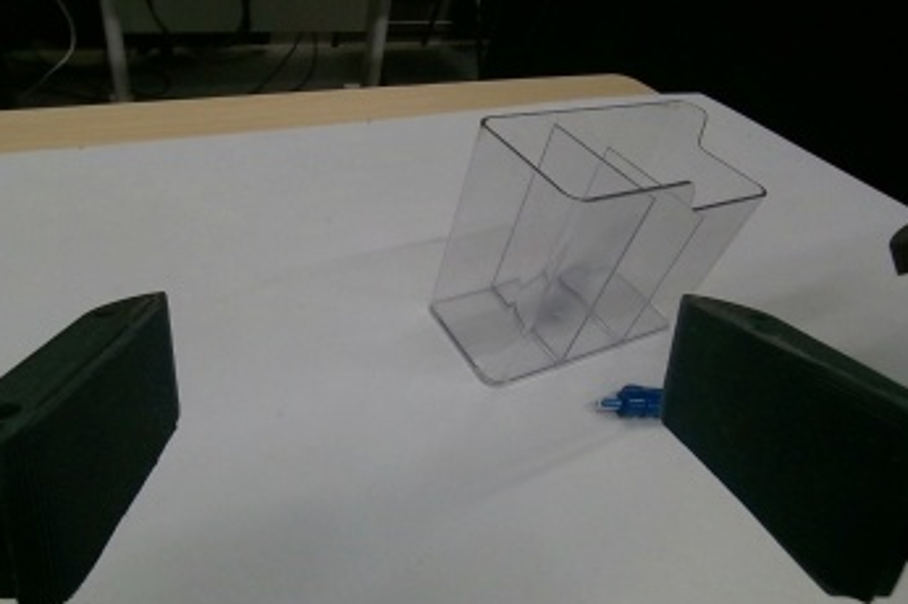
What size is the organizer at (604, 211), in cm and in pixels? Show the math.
Real size ≈ 13.0 cm
Opposite edges: (447, 254), (737, 227)
Apparent size = sqrt((737 - 447)^2 + (254 - 227)^2) = 291 px
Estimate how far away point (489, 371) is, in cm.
25.6
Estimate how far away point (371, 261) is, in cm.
31.3
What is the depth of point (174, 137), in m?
0.410
